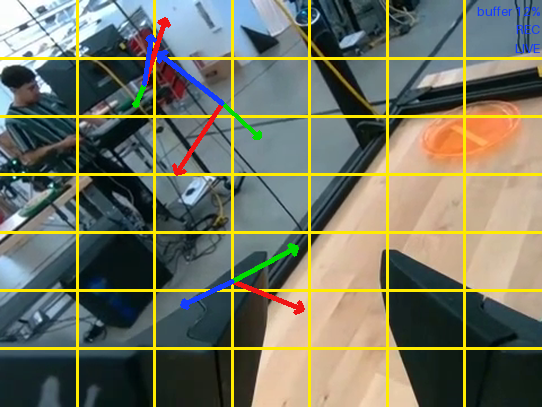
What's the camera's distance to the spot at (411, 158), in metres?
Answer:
0.65 meters.
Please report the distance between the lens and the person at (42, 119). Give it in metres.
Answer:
2.53 meters.
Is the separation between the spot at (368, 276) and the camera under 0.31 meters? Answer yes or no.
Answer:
No.
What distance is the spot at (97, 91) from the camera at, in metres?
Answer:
2.48 meters.
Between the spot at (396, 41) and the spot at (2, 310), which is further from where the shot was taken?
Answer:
The spot at (396, 41).
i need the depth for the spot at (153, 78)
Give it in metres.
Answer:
2.67 meters.
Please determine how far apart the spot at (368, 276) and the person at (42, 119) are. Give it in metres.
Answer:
2.72 meters.
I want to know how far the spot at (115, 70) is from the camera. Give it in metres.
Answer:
2.49 meters.
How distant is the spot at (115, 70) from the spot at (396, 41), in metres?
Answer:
2.88 meters.
